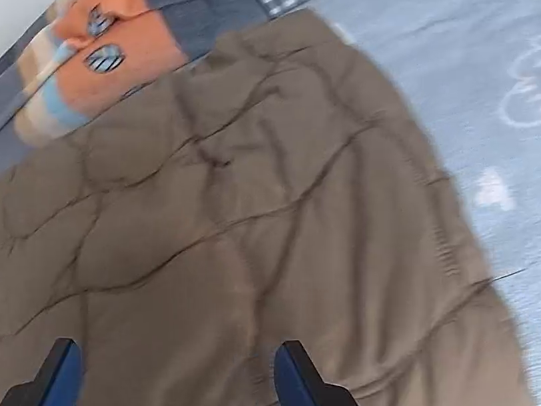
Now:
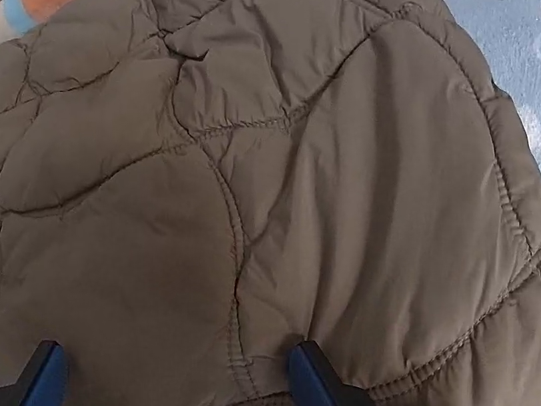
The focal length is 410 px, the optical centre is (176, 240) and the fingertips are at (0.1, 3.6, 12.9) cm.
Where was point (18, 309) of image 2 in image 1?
[109, 361]
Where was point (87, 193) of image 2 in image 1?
[153, 273]
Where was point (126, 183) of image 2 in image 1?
[180, 264]
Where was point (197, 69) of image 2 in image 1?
[224, 173]
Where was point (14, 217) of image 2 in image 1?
[97, 292]
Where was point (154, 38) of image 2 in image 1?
[189, 144]
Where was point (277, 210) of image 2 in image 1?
[283, 272]
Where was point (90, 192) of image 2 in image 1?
[155, 273]
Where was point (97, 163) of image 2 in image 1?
[158, 251]
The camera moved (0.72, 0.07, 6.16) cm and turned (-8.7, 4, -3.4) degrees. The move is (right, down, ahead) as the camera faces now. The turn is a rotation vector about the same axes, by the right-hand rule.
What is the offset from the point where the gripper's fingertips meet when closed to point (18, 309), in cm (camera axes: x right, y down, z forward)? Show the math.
Match in image 1: (109, 361)
Lens distortion: too large to triangulate
Depth ≈ 13.6 cm
Right of the camera ≈ -5.6 cm
Down from the camera ≈ 2.4 cm
Offset = (right, down, depth) - fingertips = (-5.6, 2.4, 13.6) - (0.1, 3.6, 12.9) = (-5.7, -1.2, 0.7) cm
Between the fingers? no
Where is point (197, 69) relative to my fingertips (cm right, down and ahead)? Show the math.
Match in image 1: (224, 173)
Lens distortion: too large to triangulate
Depth ≈ 15.8 cm
Right of the camera ≈ 0.9 cm
Down from the camera ≈ -7.0 cm
Offset = (right, down, depth) - fingertips = (0.9, -7.0, 15.8) - (0.1, 3.6, 12.9) = (0.8, -10.6, 2.9) cm
Between the fingers? no
